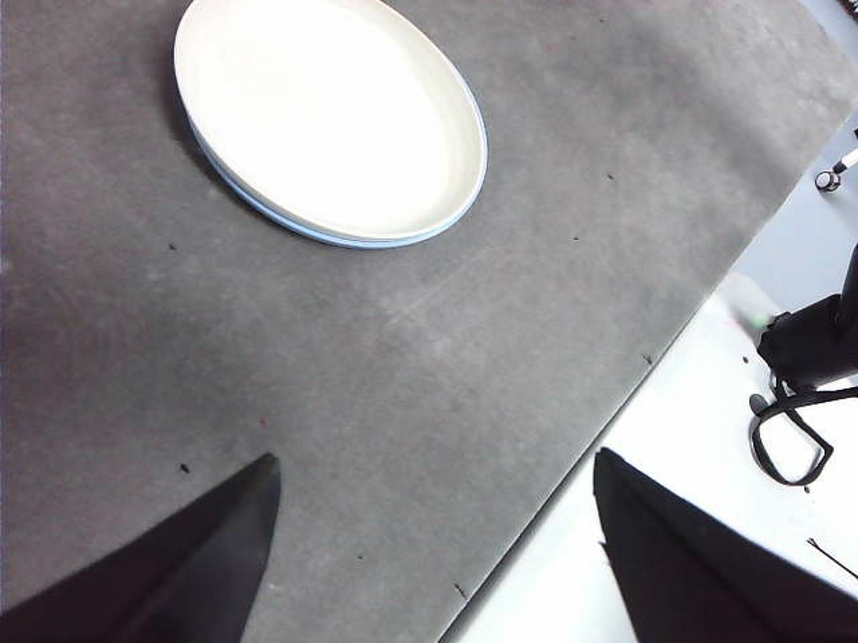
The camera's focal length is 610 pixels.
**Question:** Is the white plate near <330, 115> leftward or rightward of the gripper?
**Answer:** left

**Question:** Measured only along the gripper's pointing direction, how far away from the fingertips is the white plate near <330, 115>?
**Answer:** 0.333 meters

